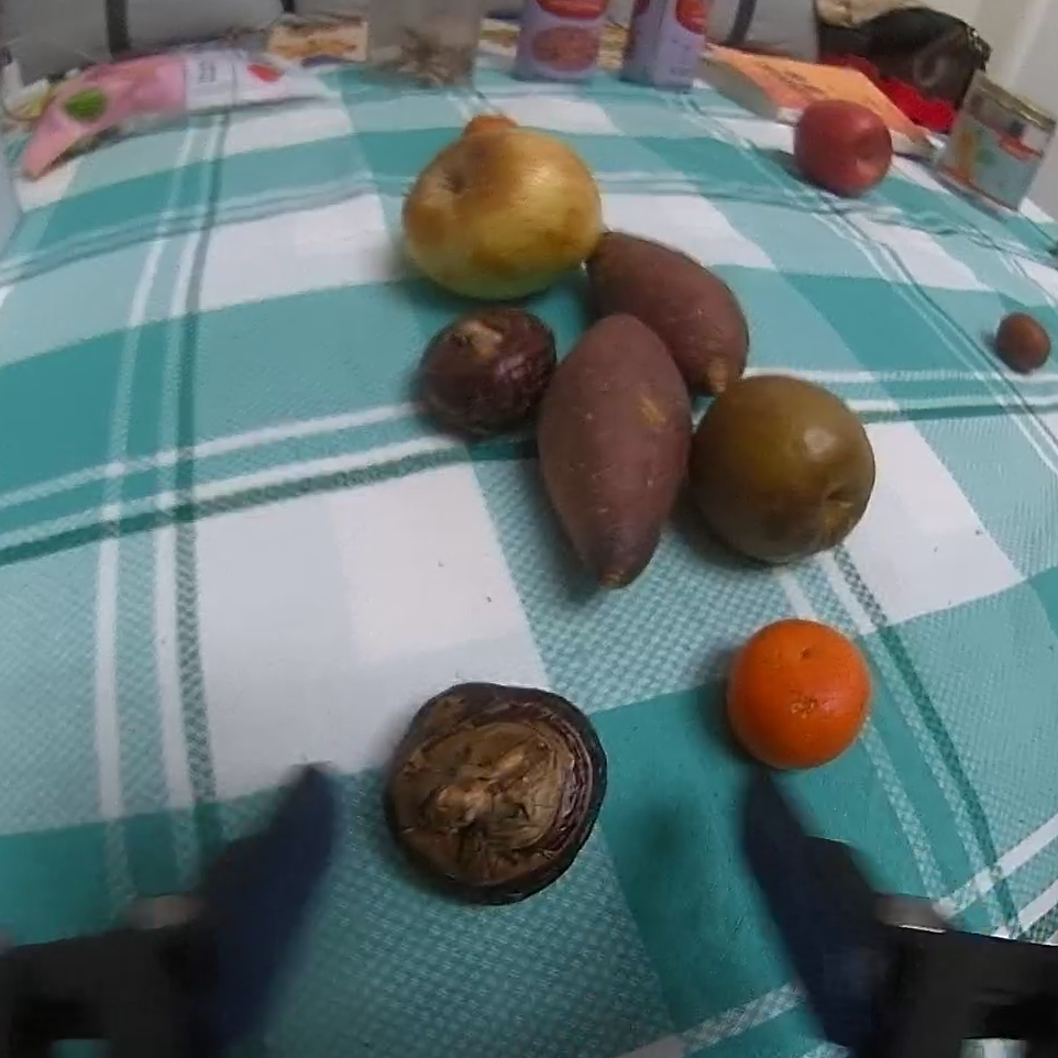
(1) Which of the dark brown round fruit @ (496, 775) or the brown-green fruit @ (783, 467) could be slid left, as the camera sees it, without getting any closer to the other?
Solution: the dark brown round fruit
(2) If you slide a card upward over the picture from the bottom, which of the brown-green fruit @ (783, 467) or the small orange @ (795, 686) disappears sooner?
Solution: the small orange
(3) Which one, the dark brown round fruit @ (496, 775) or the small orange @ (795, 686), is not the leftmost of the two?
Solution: the small orange
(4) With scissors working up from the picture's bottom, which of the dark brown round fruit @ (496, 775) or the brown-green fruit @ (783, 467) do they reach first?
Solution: the dark brown round fruit
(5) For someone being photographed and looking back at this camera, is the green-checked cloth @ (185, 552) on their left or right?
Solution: right
